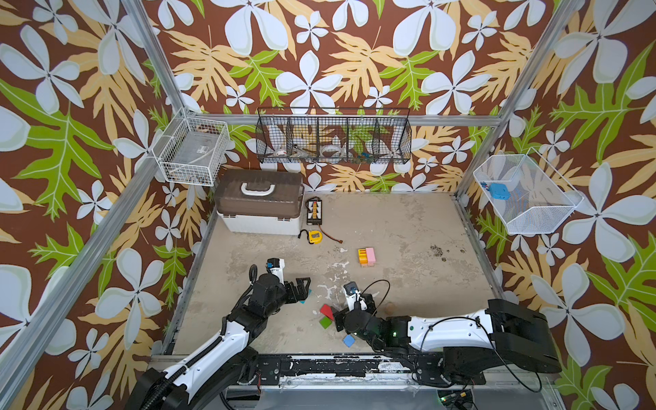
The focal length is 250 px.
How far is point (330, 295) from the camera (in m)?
0.91
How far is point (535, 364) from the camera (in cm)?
42.5
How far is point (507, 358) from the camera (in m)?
0.44
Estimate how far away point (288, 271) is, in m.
0.97
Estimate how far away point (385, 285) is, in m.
0.94
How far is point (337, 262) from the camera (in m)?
0.99
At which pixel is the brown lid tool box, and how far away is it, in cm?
(260, 210), 97.3 cm
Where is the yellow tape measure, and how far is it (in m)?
(315, 237), 1.044 m
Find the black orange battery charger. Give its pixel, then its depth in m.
(314, 210), 1.142 m
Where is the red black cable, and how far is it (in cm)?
(339, 241), 105.1 cm
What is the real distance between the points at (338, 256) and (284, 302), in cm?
32.8
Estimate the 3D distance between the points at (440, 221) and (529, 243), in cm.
34.0
